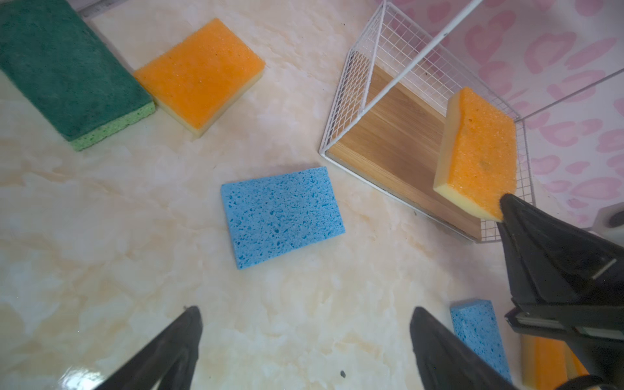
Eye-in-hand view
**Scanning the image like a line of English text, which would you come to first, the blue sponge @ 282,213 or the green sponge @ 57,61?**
the green sponge

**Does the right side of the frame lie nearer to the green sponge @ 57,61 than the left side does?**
no

